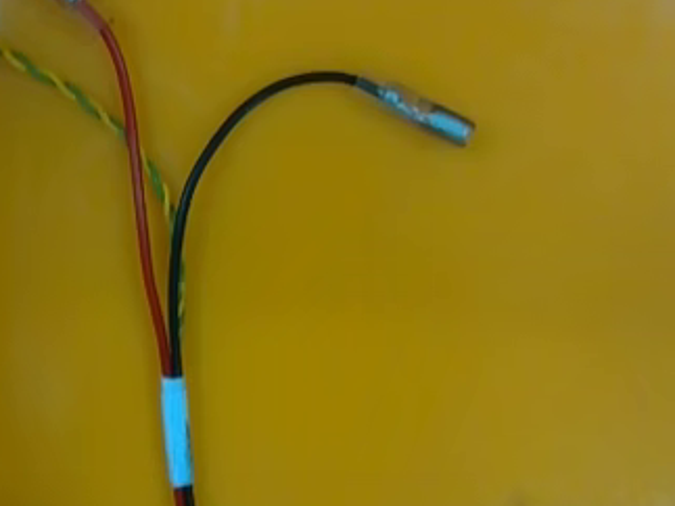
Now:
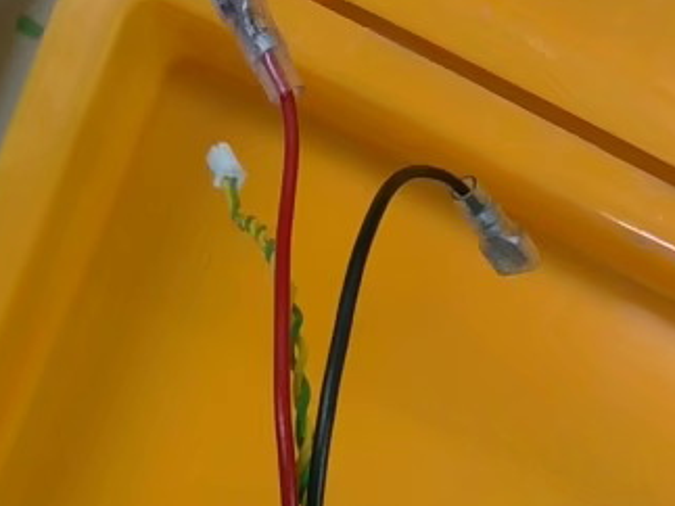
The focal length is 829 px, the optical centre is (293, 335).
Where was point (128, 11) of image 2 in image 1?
out of view
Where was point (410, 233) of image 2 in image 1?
out of view
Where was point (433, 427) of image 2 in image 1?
[561, 321]
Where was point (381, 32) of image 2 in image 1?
out of view
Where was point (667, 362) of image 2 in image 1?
out of view
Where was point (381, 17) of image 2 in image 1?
out of view
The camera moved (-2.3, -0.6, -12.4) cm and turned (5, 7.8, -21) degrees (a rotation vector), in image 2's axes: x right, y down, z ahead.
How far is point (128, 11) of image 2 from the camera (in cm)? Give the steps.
Match in image 1: out of view, so can't triangulate
Depth by eye ≈ 19.5 cm
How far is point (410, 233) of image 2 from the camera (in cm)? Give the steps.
Match in image 1: out of view, so can't triangulate
Depth by eye ≈ 27.2 cm
